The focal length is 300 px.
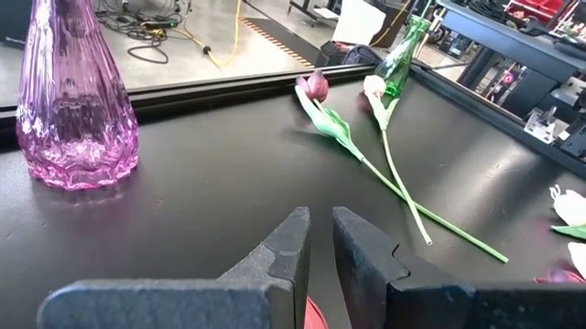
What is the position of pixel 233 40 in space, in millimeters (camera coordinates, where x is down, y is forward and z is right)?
(-1187, 2767, -587)

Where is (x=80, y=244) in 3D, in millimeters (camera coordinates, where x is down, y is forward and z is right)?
(46, 173, -127)

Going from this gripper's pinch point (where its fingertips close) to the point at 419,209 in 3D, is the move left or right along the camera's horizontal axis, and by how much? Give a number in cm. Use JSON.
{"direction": "right", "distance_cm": 11.7}

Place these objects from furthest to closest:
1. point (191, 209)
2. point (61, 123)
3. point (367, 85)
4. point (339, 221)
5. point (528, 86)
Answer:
point (528, 86), point (367, 85), point (191, 209), point (61, 123), point (339, 221)

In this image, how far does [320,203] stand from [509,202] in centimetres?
27.5

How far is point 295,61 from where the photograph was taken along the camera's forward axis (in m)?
2.841

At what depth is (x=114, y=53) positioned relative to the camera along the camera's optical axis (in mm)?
1956

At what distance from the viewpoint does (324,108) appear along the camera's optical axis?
0.399 metres

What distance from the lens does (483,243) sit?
0.295m

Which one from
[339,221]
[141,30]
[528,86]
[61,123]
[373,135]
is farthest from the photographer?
[141,30]

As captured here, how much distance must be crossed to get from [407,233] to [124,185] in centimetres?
23.9

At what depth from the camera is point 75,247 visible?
0.171 metres

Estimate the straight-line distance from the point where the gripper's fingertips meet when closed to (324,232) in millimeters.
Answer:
136

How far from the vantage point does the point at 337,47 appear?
2256mm

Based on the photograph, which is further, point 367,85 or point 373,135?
point 367,85

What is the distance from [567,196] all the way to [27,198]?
21.46 inches

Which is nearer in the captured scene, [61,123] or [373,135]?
[61,123]

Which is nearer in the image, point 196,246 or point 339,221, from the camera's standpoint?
point 339,221

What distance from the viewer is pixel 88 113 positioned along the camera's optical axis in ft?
0.577

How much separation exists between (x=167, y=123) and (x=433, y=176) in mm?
308

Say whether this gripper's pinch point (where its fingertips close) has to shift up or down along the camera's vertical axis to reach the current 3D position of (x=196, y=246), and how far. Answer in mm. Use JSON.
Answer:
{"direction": "down", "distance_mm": 34}

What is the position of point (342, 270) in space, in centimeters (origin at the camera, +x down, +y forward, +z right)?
(3.2, 9.1, 1.5)

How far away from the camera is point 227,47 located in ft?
8.595

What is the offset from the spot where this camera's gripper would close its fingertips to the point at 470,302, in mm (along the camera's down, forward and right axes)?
(-2, -73, 11)

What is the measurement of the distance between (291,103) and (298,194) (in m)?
0.167

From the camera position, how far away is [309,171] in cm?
29.6

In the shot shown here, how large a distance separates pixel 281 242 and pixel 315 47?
3523 millimetres
